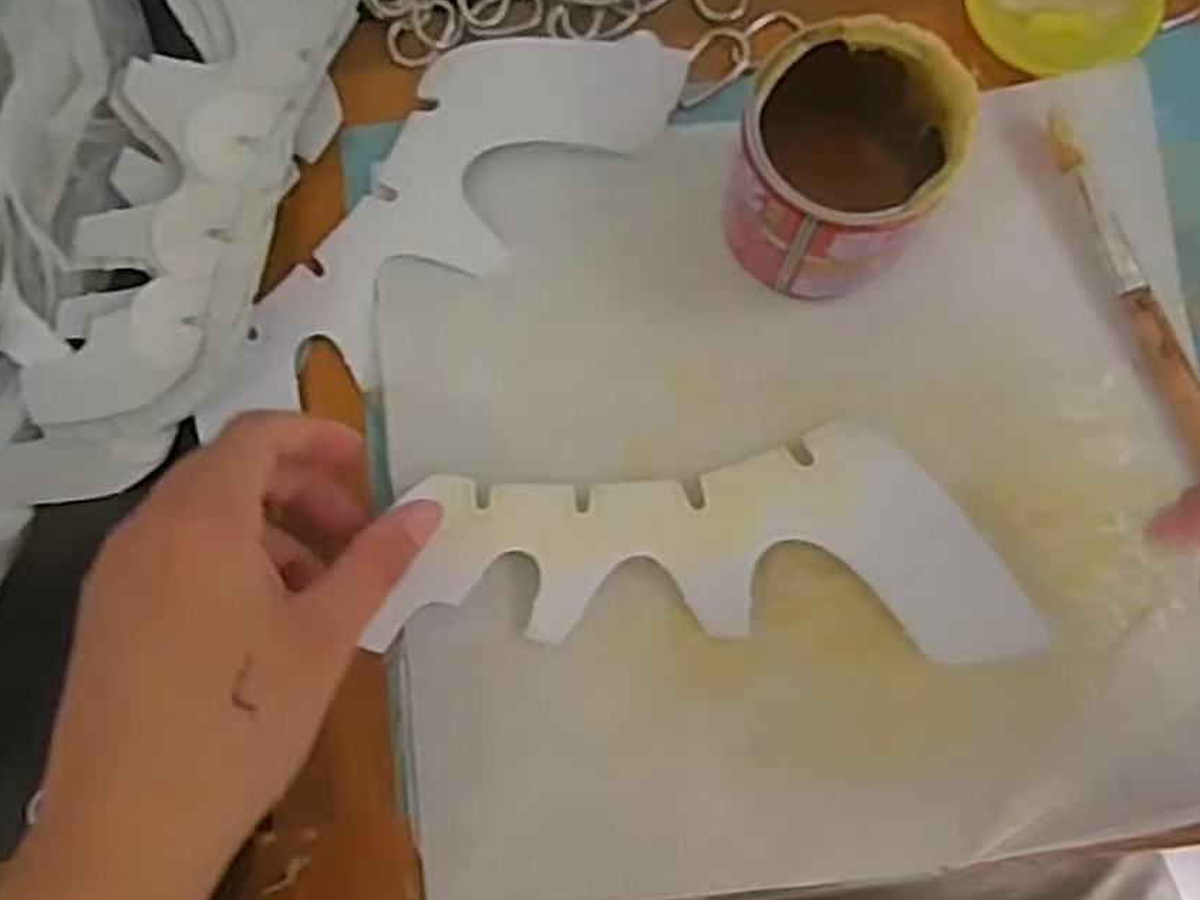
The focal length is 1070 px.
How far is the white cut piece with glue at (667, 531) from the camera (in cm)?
34.6
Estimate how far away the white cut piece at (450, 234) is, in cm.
37.8
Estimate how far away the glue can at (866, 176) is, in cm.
34.1
